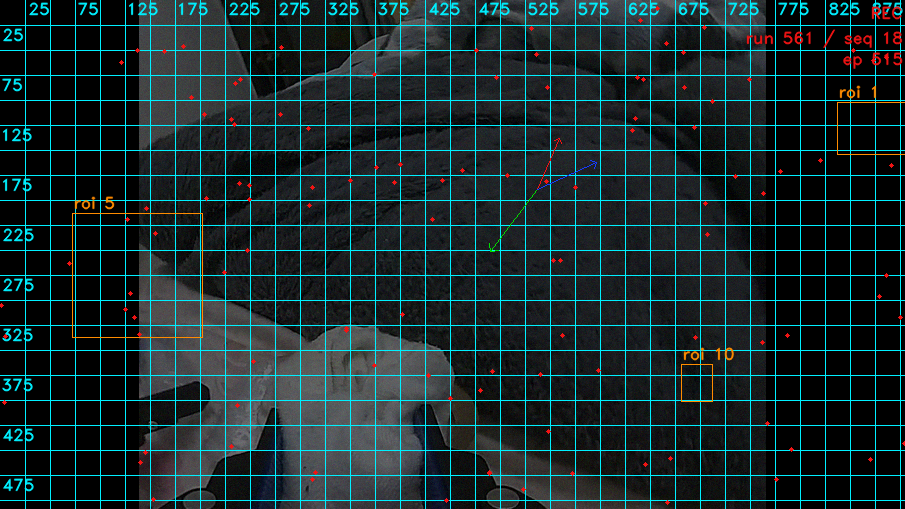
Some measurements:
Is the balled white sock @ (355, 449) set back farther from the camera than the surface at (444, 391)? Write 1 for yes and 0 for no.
0
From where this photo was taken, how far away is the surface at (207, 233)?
I'd say 10.5 in.
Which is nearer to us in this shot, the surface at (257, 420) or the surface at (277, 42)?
Looks like the surface at (257, 420).
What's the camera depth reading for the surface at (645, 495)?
Somewhere near 5.9 in.
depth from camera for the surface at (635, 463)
It's roughly 5.6 in from the lens.
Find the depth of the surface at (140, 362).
Estimated at 8.3 in.
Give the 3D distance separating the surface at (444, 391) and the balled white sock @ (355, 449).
approx 1.4 in
